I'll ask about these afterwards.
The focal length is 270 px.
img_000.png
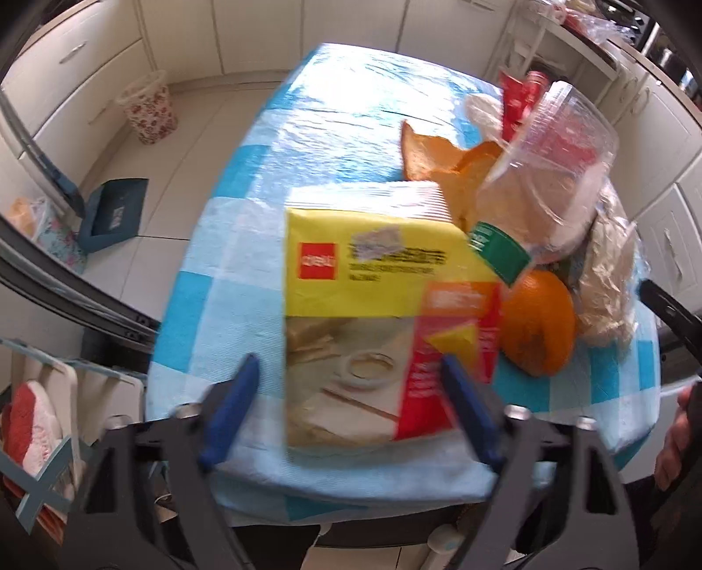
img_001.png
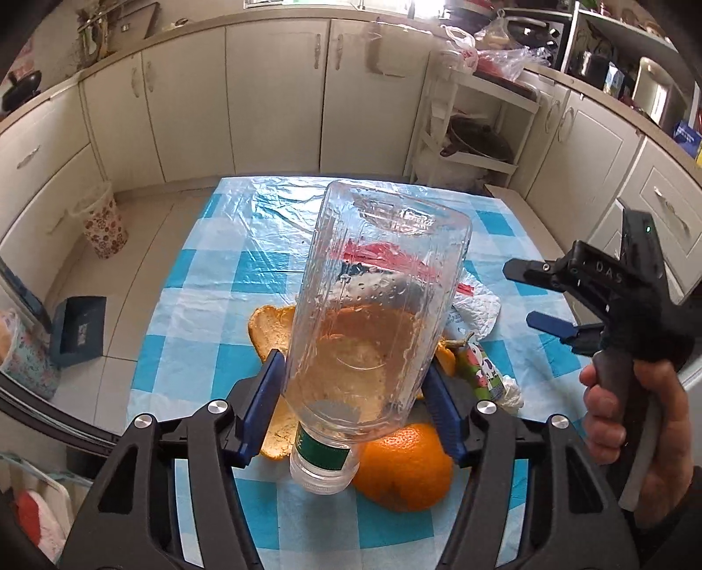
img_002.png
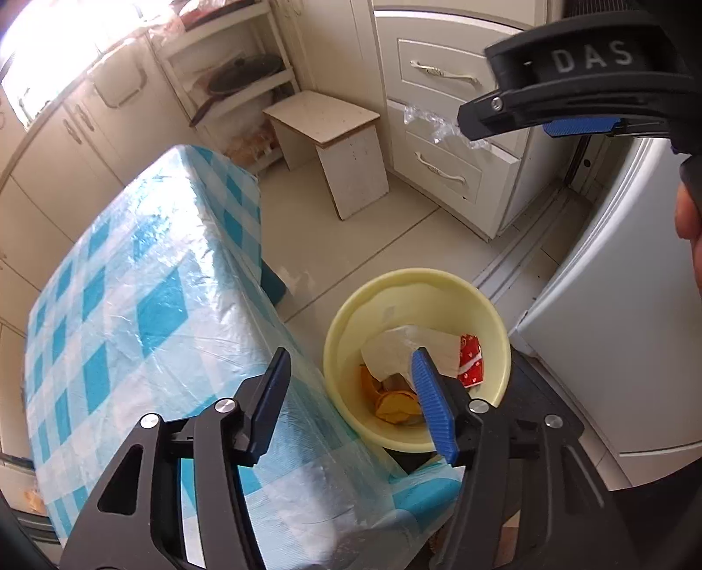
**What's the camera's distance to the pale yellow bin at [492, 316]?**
0.28 meters

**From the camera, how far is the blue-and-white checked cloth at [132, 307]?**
0.17 meters

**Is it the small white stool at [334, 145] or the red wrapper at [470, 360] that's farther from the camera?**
the small white stool

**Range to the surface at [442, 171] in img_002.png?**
0.51 meters

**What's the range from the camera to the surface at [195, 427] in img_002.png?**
0.06 meters

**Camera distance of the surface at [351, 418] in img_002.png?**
0.25 meters

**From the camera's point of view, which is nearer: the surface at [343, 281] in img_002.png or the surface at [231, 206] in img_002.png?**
the surface at [231, 206] in img_002.png

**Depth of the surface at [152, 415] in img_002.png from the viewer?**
0.06 meters

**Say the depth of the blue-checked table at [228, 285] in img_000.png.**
0.14 meters

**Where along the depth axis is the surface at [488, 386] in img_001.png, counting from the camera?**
0.15 meters

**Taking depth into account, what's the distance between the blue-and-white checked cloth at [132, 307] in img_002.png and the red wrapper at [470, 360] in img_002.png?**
0.40 meters

